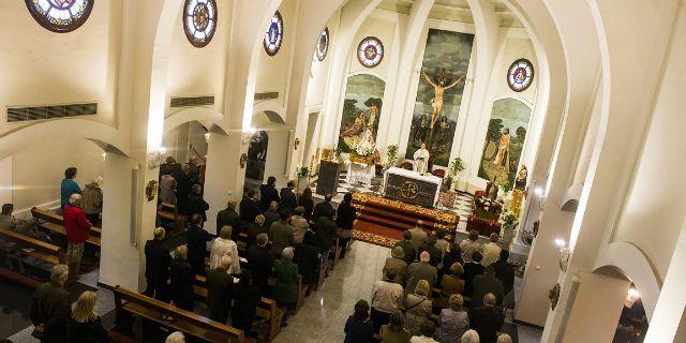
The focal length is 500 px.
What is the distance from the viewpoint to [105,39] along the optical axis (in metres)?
7.82

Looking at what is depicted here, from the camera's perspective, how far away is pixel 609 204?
270 inches

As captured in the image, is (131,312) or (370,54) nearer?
(131,312)

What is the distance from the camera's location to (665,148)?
571 cm

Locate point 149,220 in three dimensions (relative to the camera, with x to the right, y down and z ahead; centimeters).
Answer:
(-357, 90, 913)

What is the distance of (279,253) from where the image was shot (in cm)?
933

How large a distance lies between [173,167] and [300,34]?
527 cm

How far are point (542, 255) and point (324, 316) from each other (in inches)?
187

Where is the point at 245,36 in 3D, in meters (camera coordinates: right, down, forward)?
(-2.22, -3.09, 11.36)

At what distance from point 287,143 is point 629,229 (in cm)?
1036

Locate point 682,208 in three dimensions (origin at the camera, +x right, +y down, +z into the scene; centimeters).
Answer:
(341, 37, 498)

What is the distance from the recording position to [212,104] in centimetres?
1109

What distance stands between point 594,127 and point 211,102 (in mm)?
7747

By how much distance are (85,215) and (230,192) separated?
11.7ft

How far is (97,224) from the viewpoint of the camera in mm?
10594

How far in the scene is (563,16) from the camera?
9.98 metres

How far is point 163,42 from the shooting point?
8336 millimetres

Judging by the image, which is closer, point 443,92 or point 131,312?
point 131,312

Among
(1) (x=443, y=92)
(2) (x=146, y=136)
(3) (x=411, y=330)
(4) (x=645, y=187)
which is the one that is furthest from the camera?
(1) (x=443, y=92)

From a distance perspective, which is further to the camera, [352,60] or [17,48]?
[352,60]

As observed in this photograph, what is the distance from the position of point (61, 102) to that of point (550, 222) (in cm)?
909

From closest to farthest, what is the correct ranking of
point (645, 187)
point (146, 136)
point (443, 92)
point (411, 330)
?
point (645, 187), point (411, 330), point (146, 136), point (443, 92)

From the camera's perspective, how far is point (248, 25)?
37.1 ft
